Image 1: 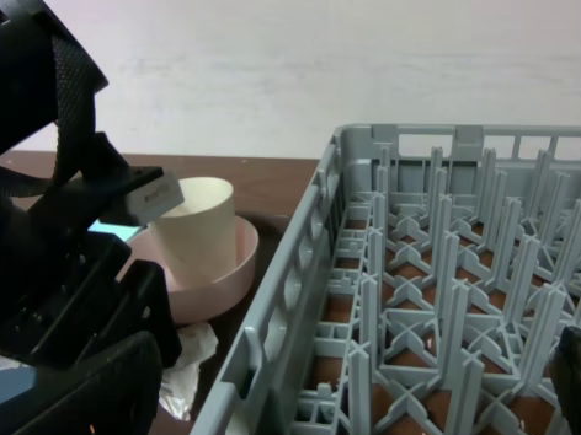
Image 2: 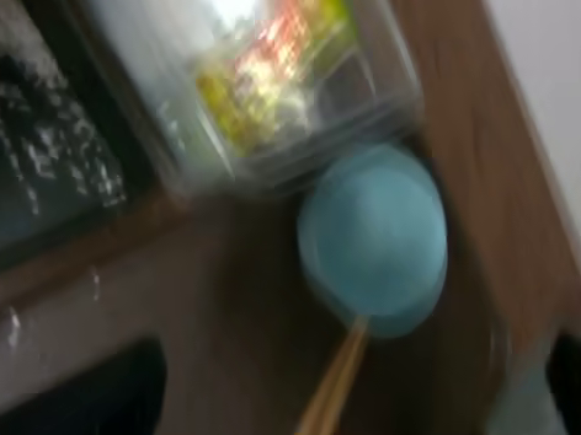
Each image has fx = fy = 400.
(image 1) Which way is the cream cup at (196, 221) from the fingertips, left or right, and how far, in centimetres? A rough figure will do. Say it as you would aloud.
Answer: twelve centimetres left
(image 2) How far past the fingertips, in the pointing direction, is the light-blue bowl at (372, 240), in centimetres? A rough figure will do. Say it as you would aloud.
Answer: eighteen centimetres
